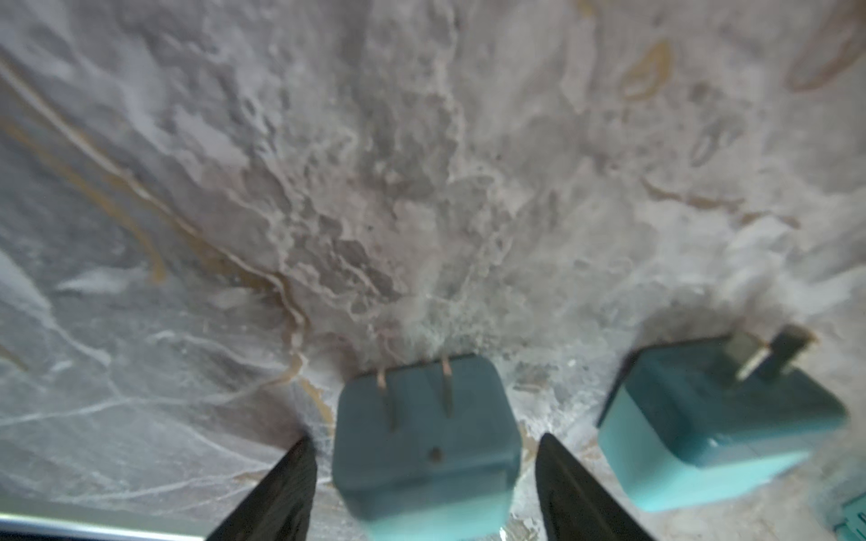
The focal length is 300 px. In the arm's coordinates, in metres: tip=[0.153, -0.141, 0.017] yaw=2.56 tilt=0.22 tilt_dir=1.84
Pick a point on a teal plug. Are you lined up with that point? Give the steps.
Teal plug: at (424, 445)
Going straight down, the gripper lands at: (422, 427)
Gap right in the image ≈ -0.002 m
Gap up in the image ≈ 0.026 m (measured in the arm's xy plane; from this camera angle, the point appears below the landing spot)
Image right, in the arm's axes = (cos(yaw), sin(yaw)) = (cos(2.56), sin(2.56)) = (-0.836, 0.549)
Image up, in the arm's axes = (-sin(yaw), cos(yaw)) = (-0.549, -0.836)
Move = gap right × image right + gap up × image up = -0.002 × (-0.836, 0.549) + 0.026 × (-0.549, -0.836) = (-0.013, -0.023) m
New position = tip + move = (0.153, -0.141) + (-0.013, -0.023) = (0.140, -0.164) m
Length of the move = √((-0.013)² + (-0.023)²) = 0.026 m
Lined up (within 0.02 m)? 0.026 ≥ 0.02, so no
